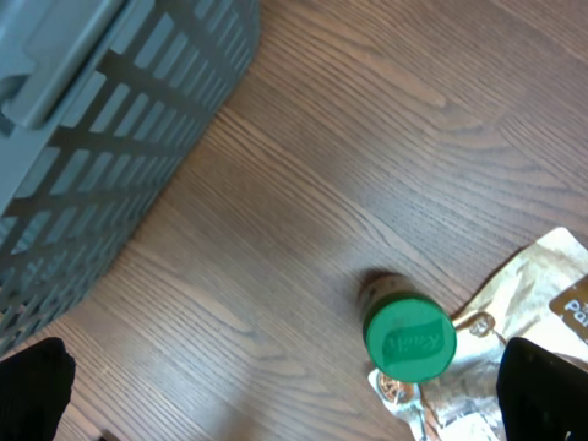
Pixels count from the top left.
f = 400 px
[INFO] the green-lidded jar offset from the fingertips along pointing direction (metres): 0.165
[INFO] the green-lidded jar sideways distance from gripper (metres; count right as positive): +0.107
